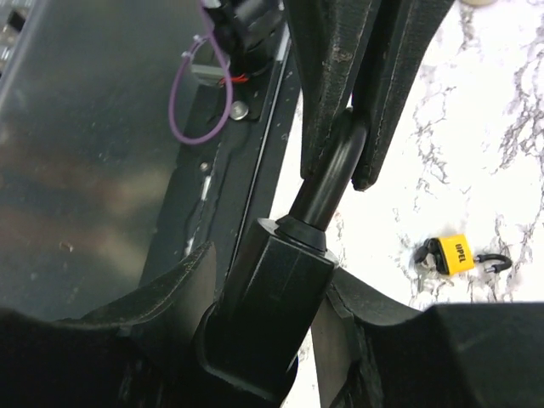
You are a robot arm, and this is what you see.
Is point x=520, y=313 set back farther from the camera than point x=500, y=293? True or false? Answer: false
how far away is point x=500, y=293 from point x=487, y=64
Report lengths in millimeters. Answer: 324 millimeters
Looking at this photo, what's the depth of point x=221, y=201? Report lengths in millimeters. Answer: 489 millimeters
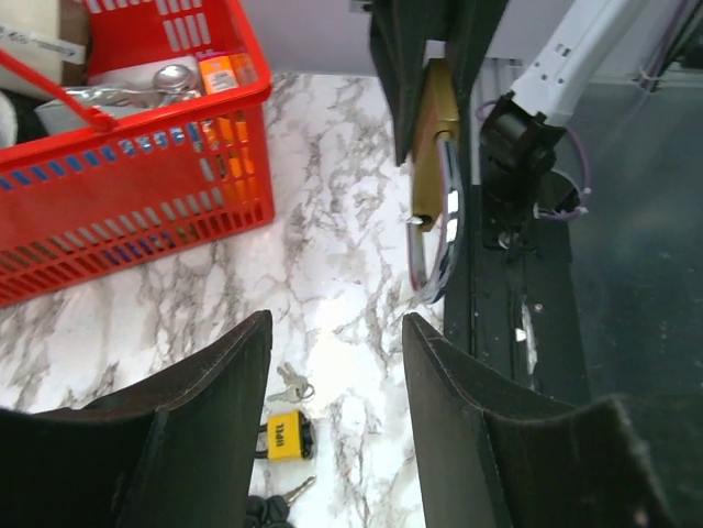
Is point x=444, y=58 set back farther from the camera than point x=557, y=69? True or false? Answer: false
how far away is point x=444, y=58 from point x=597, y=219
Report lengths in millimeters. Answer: 480 millimeters
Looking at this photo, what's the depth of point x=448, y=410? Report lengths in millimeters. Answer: 73 millimeters
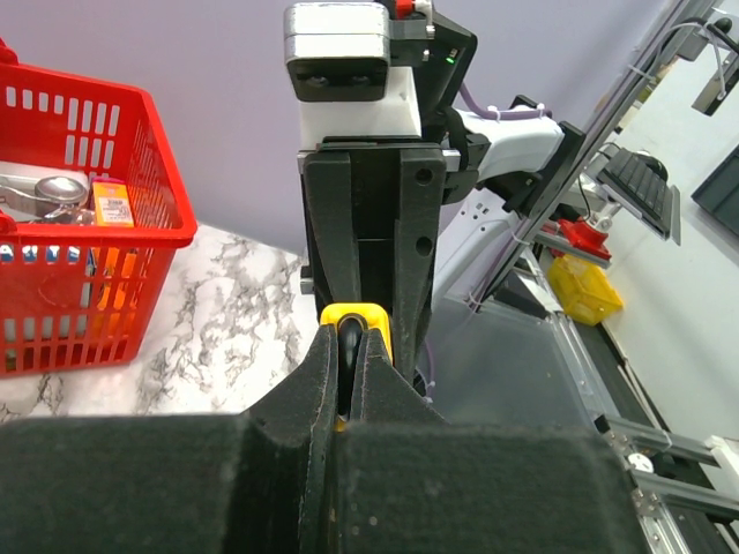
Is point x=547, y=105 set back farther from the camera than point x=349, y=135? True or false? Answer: true
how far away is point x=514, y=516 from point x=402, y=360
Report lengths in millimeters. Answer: 180 millimeters
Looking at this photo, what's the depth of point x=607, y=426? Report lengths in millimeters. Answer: 817 millimeters
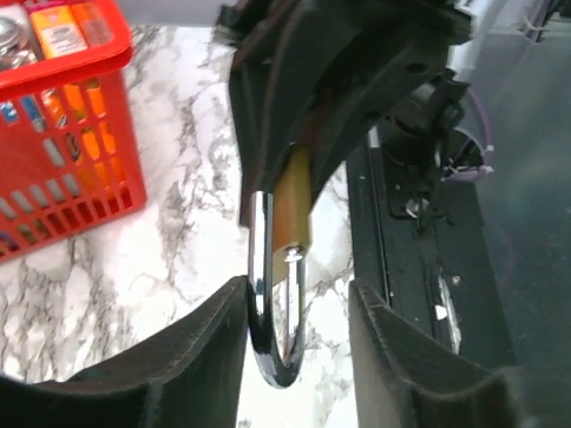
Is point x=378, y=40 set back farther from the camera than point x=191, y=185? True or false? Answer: false
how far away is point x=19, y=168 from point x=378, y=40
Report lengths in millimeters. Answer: 341 millimeters
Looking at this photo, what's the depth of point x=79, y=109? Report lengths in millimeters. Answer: 389 millimeters
